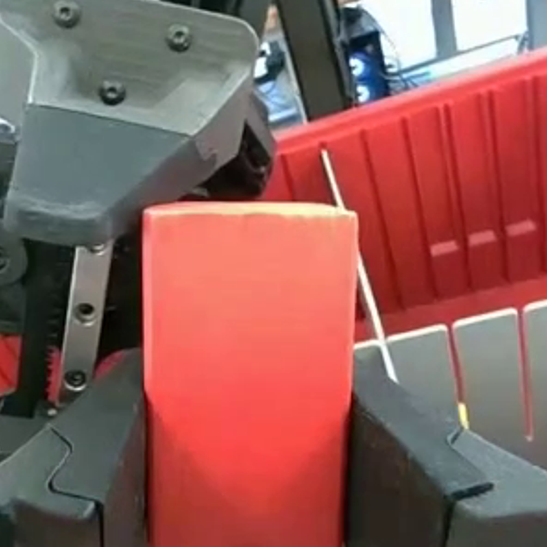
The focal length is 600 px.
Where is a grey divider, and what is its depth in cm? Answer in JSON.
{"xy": [485, 333], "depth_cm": 28.3}
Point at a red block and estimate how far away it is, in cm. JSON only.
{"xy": [248, 263], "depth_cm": 8.6}
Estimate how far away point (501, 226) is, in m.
0.499
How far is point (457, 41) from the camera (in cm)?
285.5
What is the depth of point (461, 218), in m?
0.499
